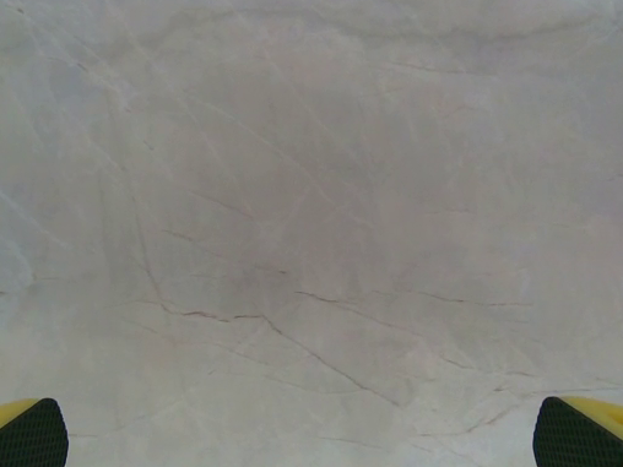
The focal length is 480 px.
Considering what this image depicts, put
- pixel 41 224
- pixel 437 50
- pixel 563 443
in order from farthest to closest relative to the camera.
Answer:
pixel 437 50
pixel 41 224
pixel 563 443

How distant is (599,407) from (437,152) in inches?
4.83

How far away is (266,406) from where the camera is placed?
0.558 feet

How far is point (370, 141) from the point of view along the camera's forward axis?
187 mm

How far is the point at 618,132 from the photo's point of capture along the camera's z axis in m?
0.200

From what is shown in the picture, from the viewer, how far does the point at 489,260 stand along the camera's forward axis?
0.186 m

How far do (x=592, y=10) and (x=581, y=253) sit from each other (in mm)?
103

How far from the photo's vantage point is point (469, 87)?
0.195 m

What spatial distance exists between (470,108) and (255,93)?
85 mm

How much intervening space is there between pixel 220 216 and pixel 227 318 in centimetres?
3.7

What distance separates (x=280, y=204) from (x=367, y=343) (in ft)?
0.200

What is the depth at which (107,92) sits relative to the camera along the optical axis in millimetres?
179

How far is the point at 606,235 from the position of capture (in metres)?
0.193

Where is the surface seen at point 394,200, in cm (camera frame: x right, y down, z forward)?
(3.1, -1.3, 18.5)

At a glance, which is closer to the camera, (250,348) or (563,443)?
(563,443)

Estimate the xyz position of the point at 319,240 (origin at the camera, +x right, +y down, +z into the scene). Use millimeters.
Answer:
(3, 3, 180)

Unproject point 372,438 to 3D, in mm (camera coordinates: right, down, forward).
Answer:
(22, 74, 173)

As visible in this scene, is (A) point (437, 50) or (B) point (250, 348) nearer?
(B) point (250, 348)

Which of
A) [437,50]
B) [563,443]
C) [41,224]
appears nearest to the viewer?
[563,443]

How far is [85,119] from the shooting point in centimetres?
17.6

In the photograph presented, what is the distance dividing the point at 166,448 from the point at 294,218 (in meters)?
0.093

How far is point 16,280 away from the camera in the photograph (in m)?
0.166
